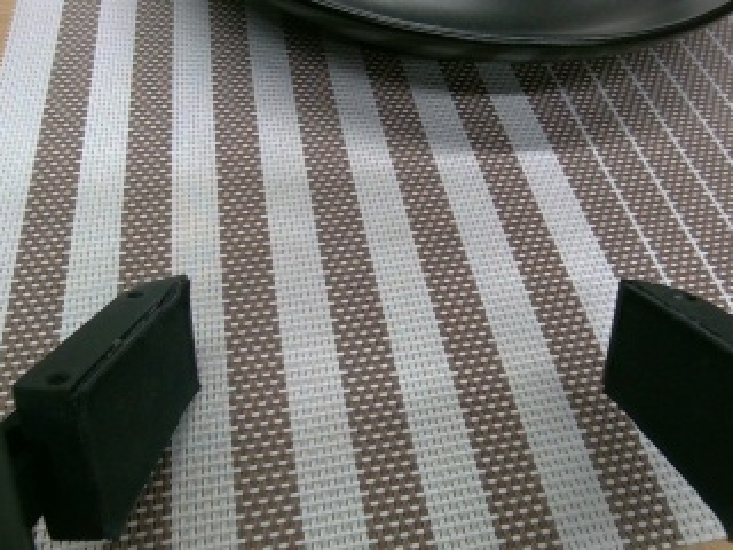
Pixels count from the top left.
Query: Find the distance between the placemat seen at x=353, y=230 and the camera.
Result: 12.0 cm
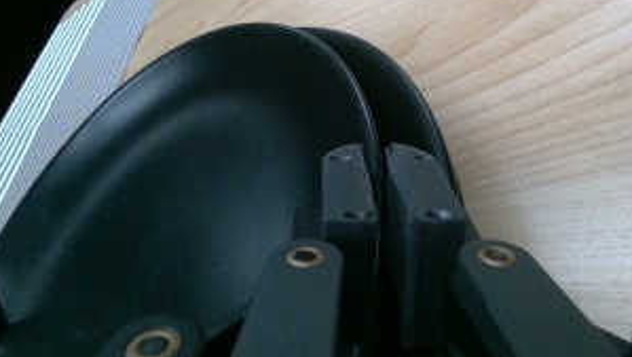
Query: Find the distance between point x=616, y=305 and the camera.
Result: 10.7 cm
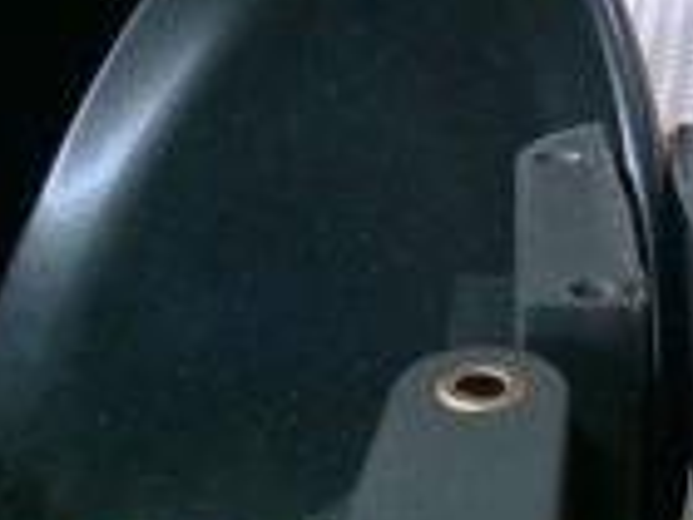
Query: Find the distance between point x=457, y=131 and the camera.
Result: 16.5 cm
